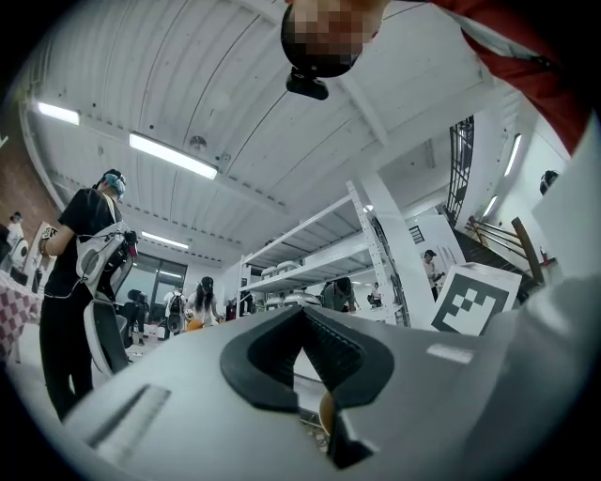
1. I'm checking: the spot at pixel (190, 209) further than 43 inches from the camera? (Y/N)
Y
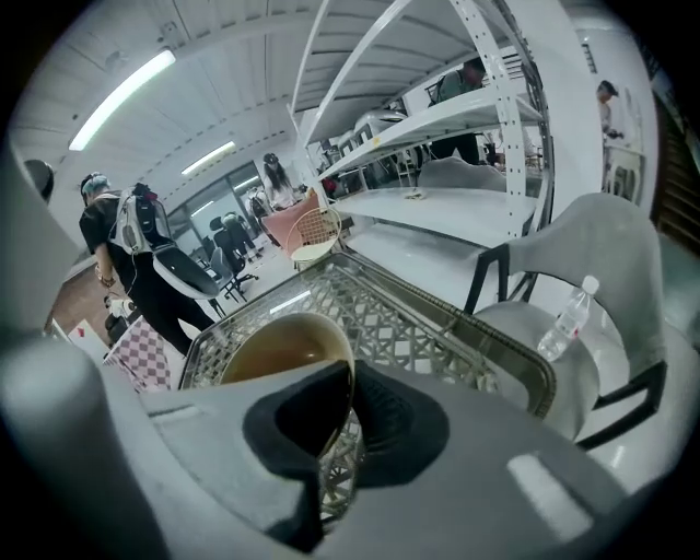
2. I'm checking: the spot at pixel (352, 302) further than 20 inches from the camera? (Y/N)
N
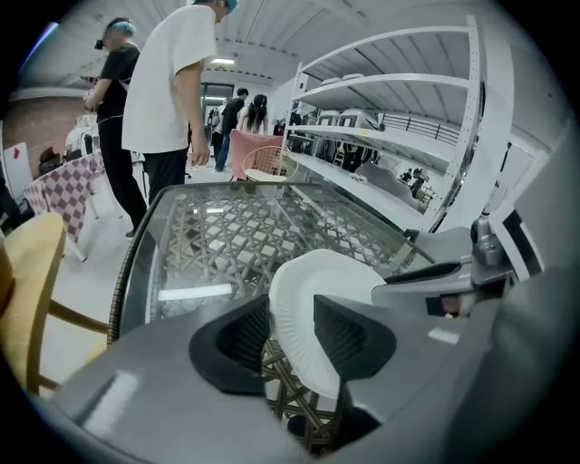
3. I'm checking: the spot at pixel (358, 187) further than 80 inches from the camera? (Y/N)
N
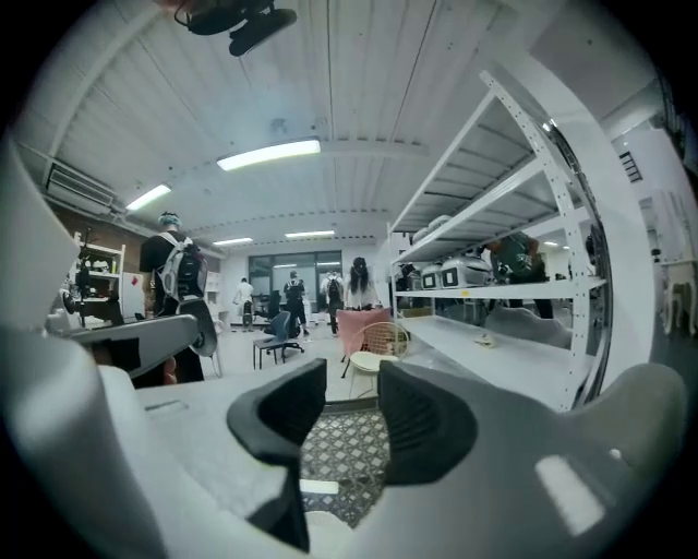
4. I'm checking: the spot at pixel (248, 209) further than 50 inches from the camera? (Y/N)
Y
